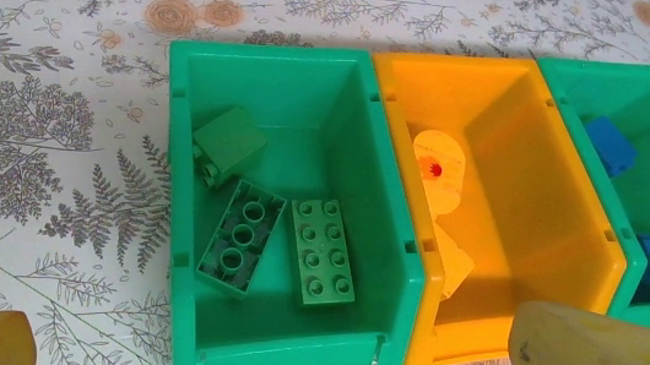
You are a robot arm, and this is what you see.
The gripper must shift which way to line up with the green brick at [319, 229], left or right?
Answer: right
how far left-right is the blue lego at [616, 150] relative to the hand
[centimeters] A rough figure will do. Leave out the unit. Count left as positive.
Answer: -26
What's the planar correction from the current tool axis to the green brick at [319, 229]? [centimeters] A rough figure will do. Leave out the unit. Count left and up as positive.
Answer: [-3, -10]
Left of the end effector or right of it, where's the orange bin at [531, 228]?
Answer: right
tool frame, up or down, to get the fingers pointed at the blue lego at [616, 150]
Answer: down
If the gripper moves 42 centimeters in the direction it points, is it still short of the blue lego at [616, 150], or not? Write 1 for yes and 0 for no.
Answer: 0
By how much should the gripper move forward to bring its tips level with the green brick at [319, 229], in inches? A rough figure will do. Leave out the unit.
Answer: 7
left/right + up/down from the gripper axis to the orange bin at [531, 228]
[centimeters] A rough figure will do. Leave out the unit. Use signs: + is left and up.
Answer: [-17, -11]
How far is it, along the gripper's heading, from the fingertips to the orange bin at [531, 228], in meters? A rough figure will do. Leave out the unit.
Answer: 0.19
